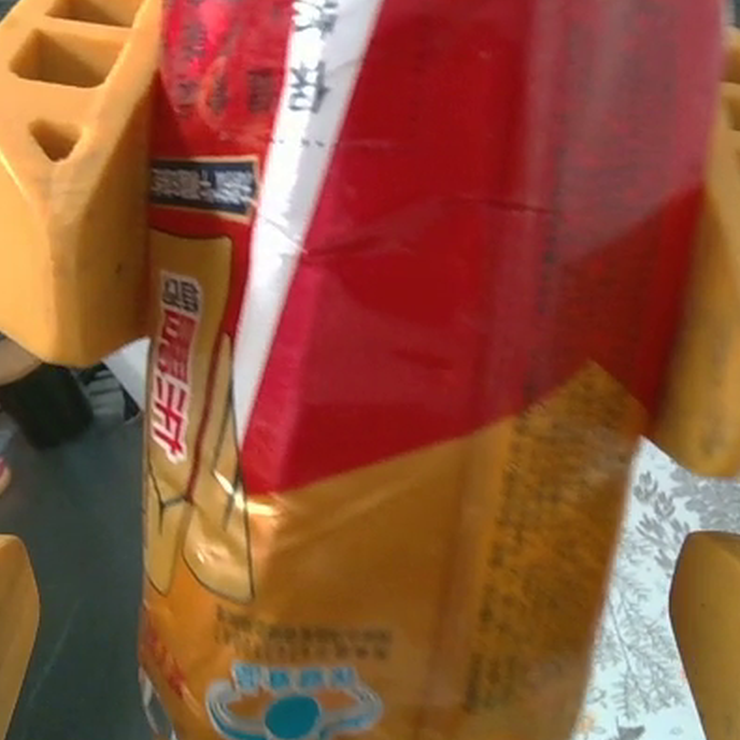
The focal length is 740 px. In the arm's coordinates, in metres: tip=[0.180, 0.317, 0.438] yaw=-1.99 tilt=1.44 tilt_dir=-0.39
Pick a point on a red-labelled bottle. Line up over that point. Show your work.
Red-labelled bottle: at (404, 270)
Spot straight below the gripper: (354, 571)
Offset right in the image ≈ 0.016 m
Offset up in the image ≈ -0.003 m
Image right, in the arm's axes = (cos(yaw), sin(yaw)) = (cos(-1.99), sin(-1.99)) = (-0.407, -0.913)
Image up, in the arm's axes = (-sin(yaw), cos(yaw)) = (0.913, -0.407)
Move = offset right · image right + offset up · image up = 0.016 · (-0.407, -0.913) + (-0.003) · (0.913, -0.407) = (-0.009, -0.013) m
Target = tip + move = (0.180, 0.317) + (-0.009, -0.013) = (0.171, 0.304) m
Length of the move = √((-0.009)² + (-0.013)²) = 0.016 m
Lined up to begin with (within 0.02 m)? 0.016 < 0.02, so yes
